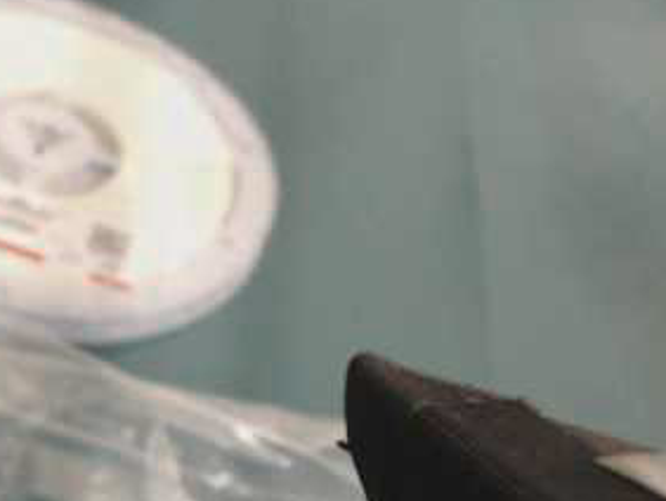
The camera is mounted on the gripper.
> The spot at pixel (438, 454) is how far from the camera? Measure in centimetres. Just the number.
12.7
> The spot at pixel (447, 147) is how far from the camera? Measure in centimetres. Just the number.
65.3
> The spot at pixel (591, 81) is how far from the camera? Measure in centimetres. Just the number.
73.2
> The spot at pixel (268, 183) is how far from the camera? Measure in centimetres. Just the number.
58.0
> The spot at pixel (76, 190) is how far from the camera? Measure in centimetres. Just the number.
53.9
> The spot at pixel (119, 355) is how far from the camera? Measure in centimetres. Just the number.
50.2
